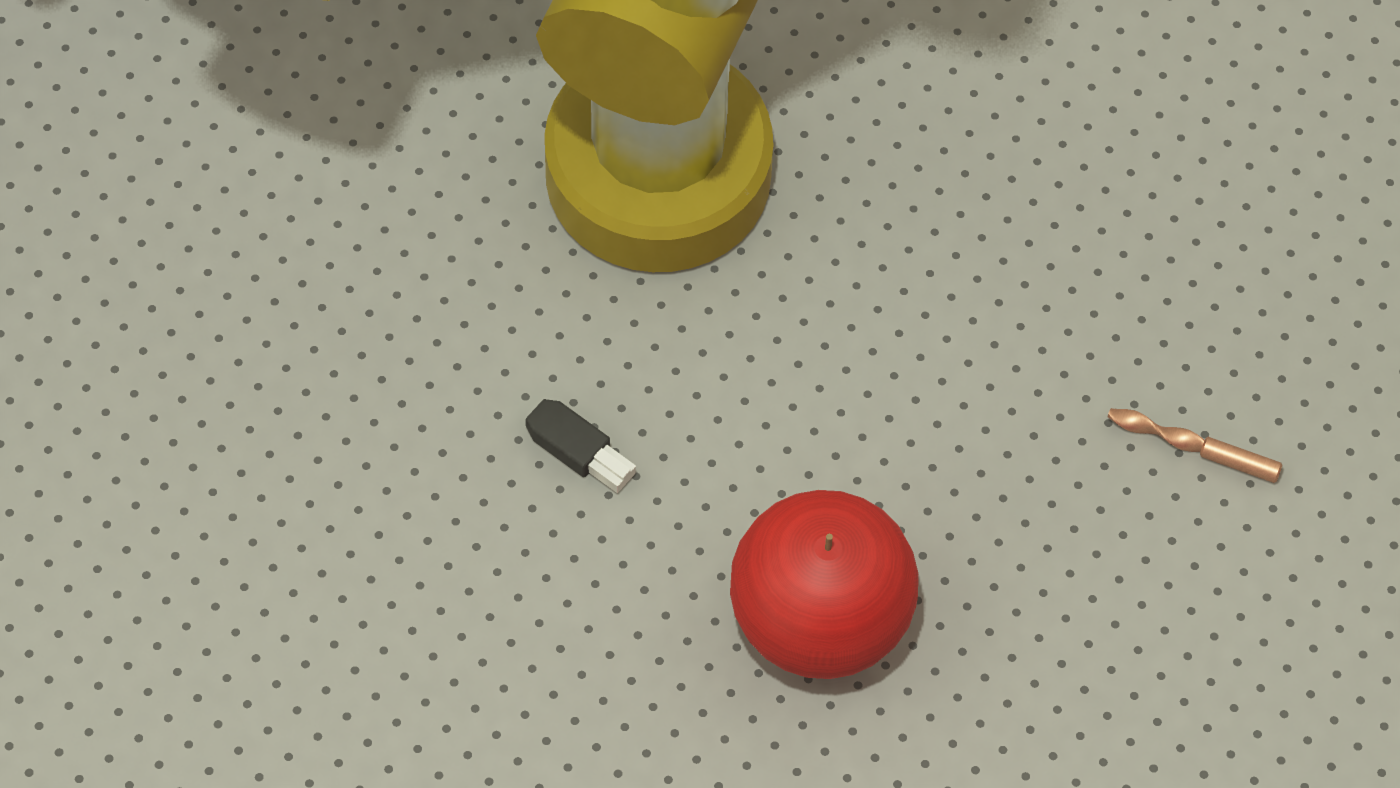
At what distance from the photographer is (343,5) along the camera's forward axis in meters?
1.74

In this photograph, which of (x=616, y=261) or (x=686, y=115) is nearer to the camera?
(x=686, y=115)

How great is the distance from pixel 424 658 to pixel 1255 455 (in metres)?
0.34

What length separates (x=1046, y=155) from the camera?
67.44 inches

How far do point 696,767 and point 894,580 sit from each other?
0.11 metres

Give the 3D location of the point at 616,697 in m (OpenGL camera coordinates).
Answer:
(-0.032, -0.118, -1.600)

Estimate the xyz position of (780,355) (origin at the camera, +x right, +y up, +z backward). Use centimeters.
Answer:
(3.2, 1.6, -166.9)

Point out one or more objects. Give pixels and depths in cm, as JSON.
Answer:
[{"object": "plug", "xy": [578, 444], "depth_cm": 163.6}]

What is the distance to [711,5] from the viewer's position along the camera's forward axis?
1.53 m

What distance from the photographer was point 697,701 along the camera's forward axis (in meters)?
1.60

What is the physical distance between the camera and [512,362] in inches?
65.55

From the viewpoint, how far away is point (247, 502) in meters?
1.64

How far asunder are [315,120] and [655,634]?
10.67 inches

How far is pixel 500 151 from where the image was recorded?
170.9 cm

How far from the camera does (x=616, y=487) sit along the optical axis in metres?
1.63

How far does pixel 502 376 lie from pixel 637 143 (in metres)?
0.11

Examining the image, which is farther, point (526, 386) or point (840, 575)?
point (526, 386)

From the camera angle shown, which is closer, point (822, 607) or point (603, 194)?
point (822, 607)
